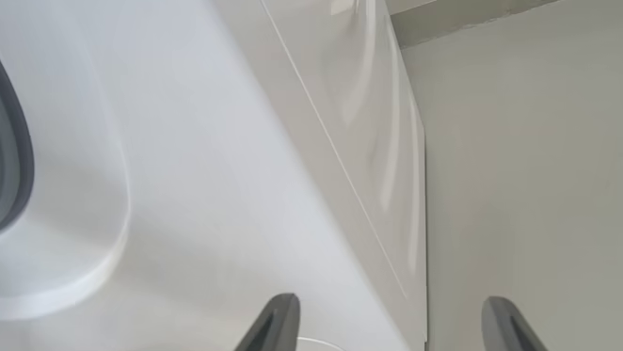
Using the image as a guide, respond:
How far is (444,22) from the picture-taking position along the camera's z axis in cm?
88.8

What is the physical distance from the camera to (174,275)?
341 millimetres

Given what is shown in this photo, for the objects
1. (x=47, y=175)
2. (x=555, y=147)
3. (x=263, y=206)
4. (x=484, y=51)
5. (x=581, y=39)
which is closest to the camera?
(x=263, y=206)

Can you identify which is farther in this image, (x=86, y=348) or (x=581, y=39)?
(x=581, y=39)

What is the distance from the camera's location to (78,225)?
0.348 metres

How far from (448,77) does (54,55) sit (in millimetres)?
678

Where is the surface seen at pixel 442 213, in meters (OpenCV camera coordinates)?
(0.172, 0.048, 0.584)

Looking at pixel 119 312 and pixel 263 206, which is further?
pixel 119 312

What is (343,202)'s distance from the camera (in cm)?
30.8

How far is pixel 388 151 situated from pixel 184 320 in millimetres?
242

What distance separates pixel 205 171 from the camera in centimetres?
26.9

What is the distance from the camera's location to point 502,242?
50.8cm

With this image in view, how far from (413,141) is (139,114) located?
40.9cm

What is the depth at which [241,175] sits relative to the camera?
0.267 meters

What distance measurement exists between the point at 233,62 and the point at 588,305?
0.396 meters

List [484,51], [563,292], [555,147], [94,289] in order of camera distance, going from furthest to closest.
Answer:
[484,51] → [555,147] → [563,292] → [94,289]

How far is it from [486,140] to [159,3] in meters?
0.540

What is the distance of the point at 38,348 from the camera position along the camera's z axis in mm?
459

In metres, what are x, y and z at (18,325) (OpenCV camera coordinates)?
(-0.260, 0.134, 0.430)

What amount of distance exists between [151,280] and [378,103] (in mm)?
262

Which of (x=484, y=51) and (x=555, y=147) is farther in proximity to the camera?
(x=484, y=51)

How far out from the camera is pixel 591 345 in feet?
1.238

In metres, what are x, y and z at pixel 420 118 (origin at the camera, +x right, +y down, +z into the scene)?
(0.180, -0.094, 0.751)
